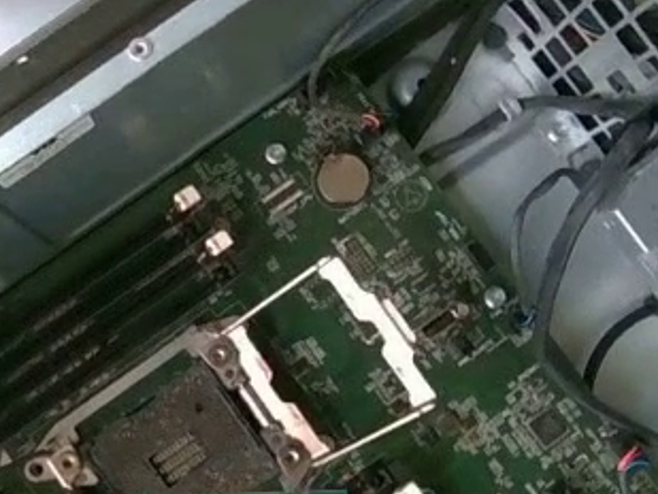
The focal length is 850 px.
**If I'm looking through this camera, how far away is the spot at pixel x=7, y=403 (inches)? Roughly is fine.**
12 inches

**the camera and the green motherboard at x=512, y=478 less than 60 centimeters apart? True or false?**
true

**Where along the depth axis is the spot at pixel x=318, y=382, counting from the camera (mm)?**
325 millimeters

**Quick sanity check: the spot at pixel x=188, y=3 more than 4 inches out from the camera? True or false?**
true

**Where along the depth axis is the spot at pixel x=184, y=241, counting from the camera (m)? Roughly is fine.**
0.32 meters

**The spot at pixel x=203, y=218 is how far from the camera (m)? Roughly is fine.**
0.31 meters

